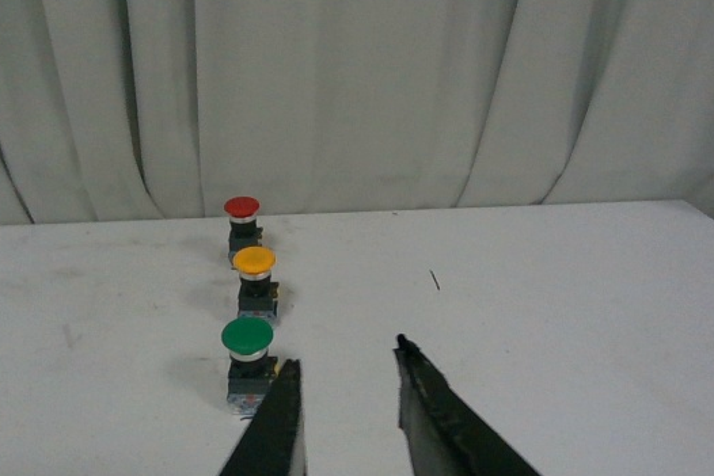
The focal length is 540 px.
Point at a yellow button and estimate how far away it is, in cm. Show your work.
Location: (251, 261)
Edges: (234, 261), (274, 261)
Size in pixels = 274 − 234 = 40 px
True size ≈ 3.6 cm
Distance from the camera = focal length × true size / size in pixels = 540 × 3.6 / 40 = 48.6 cm
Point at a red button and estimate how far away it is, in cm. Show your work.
Location: (239, 206)
Edges: (224, 207), (258, 207)
Size in pixels = 258 − 224 = 34 px
True size ≈ 3.6 cm
Distance from the camera = focal length × true size / size in pixels = 540 × 3.6 / 34 = 57.2 cm
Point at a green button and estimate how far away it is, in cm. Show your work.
Location: (246, 335)
Edges: (221, 336), (272, 336)
Size in pixels = 272 − 221 = 51 px
True size ≈ 3.7 cm
Distance from the camera = focal length × true size / size in pixels = 540 × 3.7 / 51 = 39.2 cm
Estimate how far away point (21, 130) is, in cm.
62.1
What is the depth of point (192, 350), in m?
0.50
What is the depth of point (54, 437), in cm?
41.5
